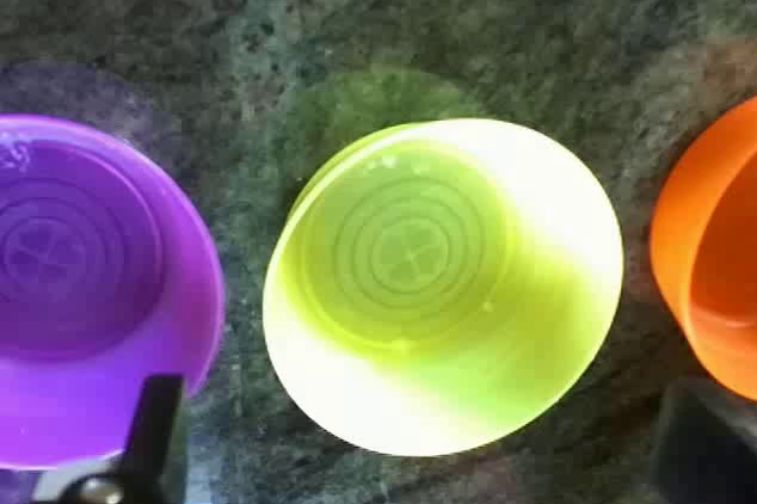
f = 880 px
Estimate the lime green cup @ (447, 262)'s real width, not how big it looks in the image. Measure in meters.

0.118 m

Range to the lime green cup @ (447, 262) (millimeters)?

329 mm

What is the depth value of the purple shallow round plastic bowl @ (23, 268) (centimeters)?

31.1 cm

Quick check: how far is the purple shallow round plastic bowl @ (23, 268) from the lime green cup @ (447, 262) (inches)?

6.1 in

